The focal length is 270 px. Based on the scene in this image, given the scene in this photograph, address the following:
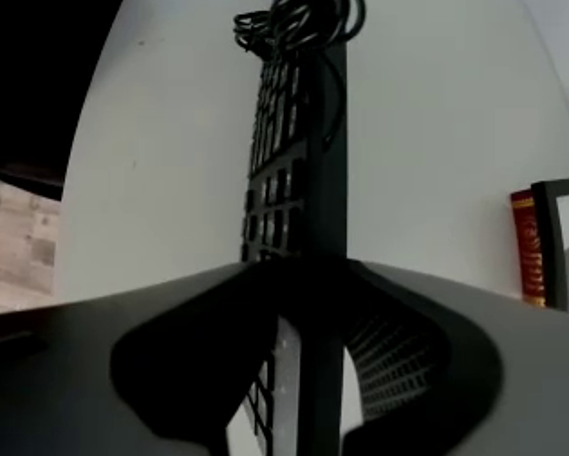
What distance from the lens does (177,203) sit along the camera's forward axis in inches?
8.35

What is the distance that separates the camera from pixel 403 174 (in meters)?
0.226

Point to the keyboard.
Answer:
(300,127)

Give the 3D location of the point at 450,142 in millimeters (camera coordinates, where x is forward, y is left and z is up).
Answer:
(230, -164, 75)

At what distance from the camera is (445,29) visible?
0.234m

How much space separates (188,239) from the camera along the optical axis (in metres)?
0.212

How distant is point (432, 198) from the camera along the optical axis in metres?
0.228

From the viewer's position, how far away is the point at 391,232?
224mm

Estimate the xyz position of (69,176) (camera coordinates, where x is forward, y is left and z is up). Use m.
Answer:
(0.206, 0.186, 0.031)

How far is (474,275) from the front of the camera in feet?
0.751

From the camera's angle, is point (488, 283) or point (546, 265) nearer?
point (546, 265)

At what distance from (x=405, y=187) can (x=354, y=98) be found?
0.094 metres

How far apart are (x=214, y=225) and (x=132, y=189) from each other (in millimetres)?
73

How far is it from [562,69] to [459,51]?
0.205 metres

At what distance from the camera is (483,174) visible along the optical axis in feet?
0.763

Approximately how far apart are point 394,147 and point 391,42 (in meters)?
0.123

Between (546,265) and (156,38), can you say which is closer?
(546,265)
